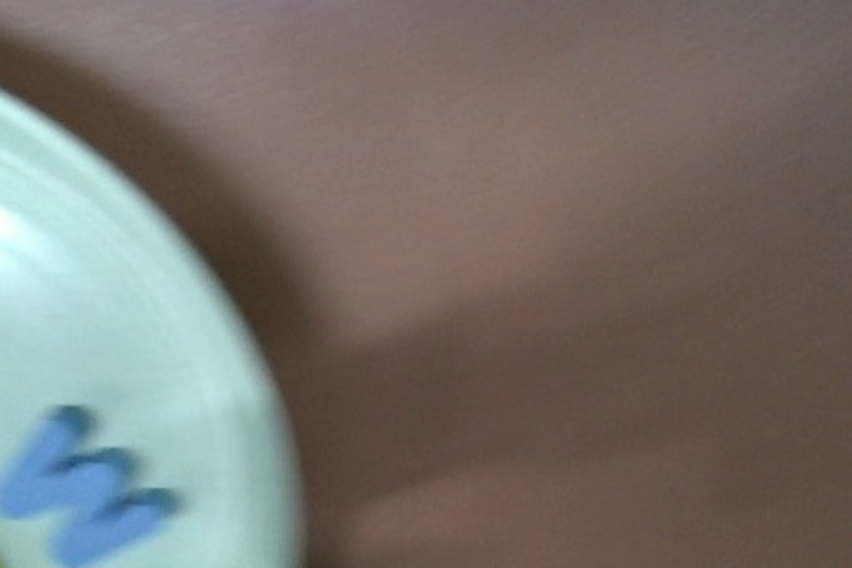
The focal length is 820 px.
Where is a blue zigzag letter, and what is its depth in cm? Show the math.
Position in the image: (49, 476)
Opposite edges: (28, 449), (127, 543)
Size in pixels = √((127 − 28)² + (543 − 449)²) = 137 px
Physical size ≈ 3.3 cm
Depth = focal length × physical size ÷ size in pixels = 820 × 3.3 ÷ 137 = 19.8 cm
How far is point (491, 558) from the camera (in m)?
0.213
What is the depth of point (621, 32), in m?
0.164
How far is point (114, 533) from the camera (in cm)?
20.1
